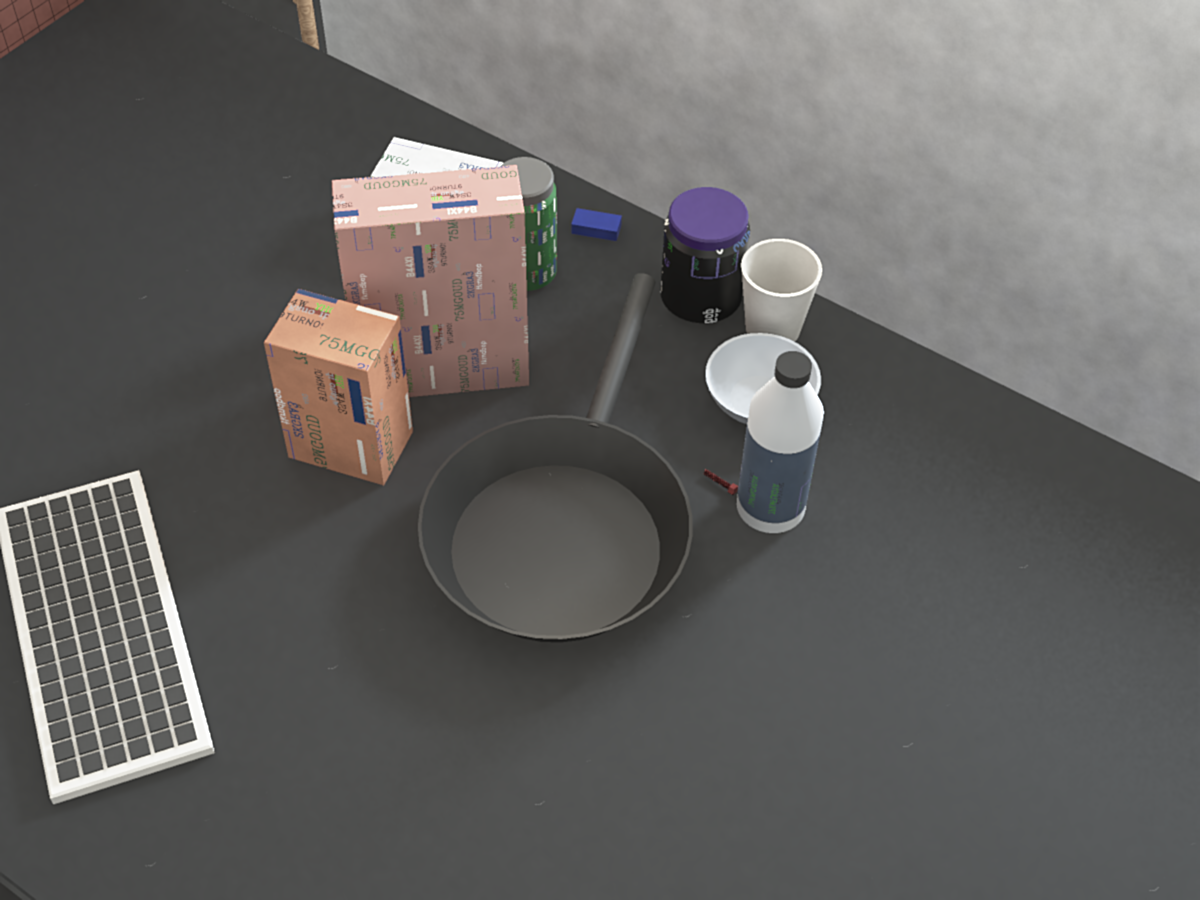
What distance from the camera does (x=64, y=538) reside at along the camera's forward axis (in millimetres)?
1462

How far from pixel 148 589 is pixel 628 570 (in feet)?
1.37

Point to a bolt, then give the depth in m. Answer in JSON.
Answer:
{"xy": [721, 482], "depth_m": 1.524}

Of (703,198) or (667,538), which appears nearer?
(667,538)

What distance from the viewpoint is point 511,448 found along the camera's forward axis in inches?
59.93

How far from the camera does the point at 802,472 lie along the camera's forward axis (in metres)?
1.44

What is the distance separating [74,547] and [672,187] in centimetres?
101.7

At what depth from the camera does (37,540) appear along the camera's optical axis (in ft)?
4.79

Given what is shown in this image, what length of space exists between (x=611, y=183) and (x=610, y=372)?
0.77 m

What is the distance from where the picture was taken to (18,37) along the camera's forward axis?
6.232ft

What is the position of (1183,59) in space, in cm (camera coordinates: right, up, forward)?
(57.0, 38.1, 161.9)

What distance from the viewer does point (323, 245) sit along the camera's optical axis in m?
1.72

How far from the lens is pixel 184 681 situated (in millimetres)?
1379

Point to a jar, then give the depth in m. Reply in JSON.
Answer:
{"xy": [704, 255], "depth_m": 1.576}

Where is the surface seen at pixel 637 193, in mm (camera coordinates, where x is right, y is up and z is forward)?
(51, 347, 2239)

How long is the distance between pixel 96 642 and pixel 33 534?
134 mm

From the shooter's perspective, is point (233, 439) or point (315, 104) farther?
point (315, 104)

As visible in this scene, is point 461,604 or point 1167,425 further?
point 1167,425

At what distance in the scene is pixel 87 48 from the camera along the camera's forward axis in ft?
6.25
